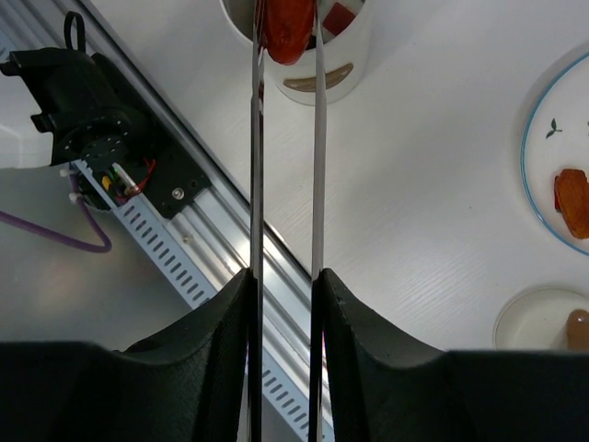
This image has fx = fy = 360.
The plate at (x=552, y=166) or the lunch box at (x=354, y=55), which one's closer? The lunch box is the nearer one.
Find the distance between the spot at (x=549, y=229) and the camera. Around 33.7 cm.
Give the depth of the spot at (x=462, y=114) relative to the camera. Around 35.7 cm.
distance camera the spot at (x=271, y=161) That's 39.7 cm.
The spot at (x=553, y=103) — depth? It's about 33.4 cm away.
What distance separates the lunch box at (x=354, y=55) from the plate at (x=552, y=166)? It comes to 22.3 cm.
